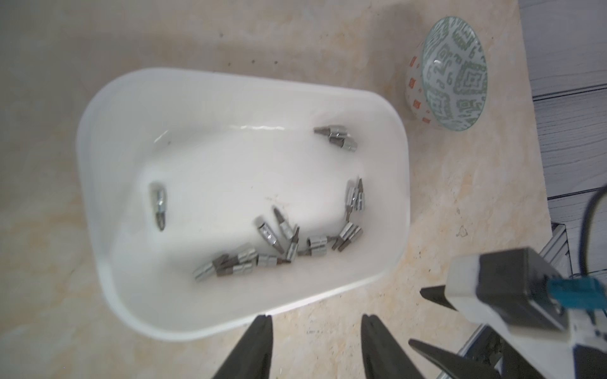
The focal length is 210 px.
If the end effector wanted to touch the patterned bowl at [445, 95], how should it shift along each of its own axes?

7.2 in to the right, then 2.9 in up, then 9.7 in forward

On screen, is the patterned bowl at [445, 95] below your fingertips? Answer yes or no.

no

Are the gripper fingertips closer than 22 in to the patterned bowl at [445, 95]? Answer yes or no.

yes

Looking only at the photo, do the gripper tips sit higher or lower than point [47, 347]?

higher

